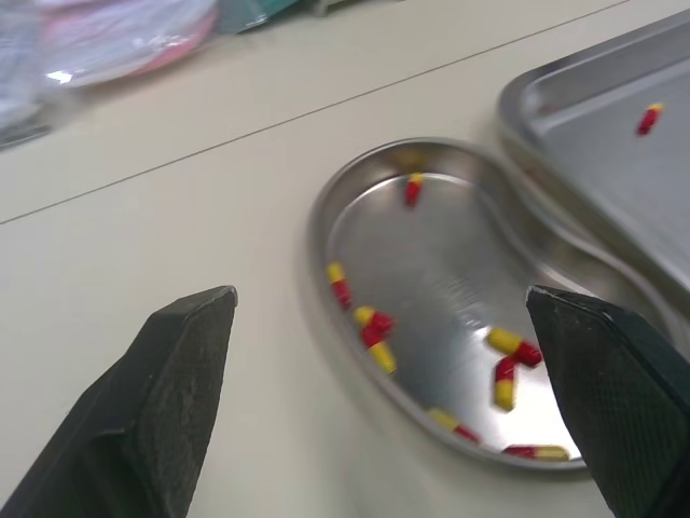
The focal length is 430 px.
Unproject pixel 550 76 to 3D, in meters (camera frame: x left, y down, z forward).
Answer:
(-0.119, -0.107, 0.247)

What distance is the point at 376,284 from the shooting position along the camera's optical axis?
205mm

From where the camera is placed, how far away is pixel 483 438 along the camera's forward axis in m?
0.158

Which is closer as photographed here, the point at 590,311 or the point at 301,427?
the point at 590,311

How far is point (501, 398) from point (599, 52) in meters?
0.219

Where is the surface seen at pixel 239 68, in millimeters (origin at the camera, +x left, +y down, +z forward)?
(89, -156, 347)

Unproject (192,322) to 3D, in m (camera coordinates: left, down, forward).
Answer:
(0.027, 0.011, 0.074)

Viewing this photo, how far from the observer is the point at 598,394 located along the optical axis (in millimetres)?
74

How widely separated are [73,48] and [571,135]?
0.380 m

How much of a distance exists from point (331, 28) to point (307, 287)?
0.267 metres

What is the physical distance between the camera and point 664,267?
0.567 ft

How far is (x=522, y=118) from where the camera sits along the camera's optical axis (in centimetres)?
23.5

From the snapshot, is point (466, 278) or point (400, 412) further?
point (466, 278)

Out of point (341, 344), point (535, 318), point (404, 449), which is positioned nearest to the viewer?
point (535, 318)

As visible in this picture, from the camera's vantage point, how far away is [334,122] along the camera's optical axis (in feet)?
0.939

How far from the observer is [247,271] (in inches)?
8.53

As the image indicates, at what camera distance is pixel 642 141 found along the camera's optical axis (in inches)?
9.61

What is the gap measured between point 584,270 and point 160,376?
0.185 meters

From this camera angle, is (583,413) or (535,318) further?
(535,318)

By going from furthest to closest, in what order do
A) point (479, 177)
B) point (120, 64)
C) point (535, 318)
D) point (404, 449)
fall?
point (120, 64) → point (479, 177) → point (404, 449) → point (535, 318)

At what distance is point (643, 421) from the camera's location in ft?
0.209

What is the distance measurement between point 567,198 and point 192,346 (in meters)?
0.199

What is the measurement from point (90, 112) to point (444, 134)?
0.279 m
